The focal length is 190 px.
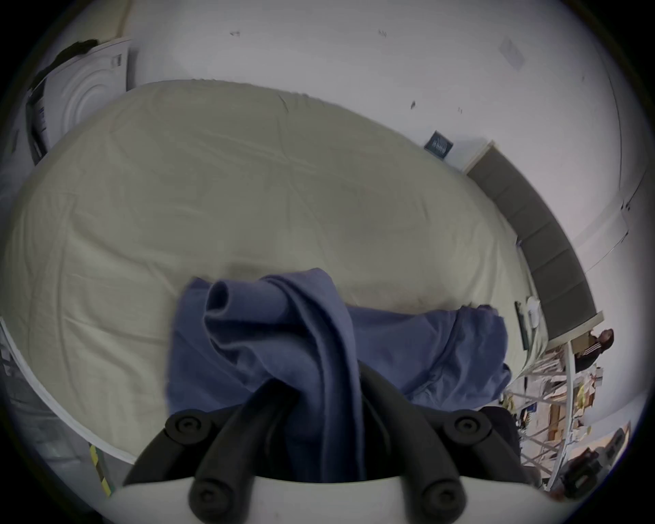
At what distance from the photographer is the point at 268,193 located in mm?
245

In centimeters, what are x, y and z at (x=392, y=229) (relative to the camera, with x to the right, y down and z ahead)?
(10.7, -5.6, 30.6)

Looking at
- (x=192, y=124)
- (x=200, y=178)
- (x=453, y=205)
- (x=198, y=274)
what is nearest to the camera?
(x=198, y=274)

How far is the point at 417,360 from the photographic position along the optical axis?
7.11 inches

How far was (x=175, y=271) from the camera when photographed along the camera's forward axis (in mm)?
152

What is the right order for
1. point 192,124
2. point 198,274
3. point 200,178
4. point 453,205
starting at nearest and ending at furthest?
point 198,274 < point 200,178 < point 192,124 < point 453,205

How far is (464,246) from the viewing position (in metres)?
0.400

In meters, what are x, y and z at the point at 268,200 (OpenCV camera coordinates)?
(-0.078, -0.082, 0.239)

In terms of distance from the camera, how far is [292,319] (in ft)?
0.320

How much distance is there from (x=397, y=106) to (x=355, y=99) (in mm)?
227

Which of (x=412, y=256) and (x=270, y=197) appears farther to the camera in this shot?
(x=412, y=256)

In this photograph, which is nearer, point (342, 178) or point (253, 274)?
point (253, 274)

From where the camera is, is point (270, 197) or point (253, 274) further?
point (270, 197)

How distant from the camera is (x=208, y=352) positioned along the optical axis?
125mm

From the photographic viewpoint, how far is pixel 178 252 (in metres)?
0.162

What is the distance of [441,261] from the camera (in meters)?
0.324

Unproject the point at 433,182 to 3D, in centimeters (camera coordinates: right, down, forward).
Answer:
(34.3, -26.1, 53.6)

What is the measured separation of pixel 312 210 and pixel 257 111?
389 mm

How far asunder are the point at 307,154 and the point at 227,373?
0.364 meters

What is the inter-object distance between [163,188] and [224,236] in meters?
0.130

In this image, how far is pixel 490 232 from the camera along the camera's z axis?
1.836ft

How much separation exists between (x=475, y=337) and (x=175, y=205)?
0.437 metres

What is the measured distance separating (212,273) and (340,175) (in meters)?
0.273
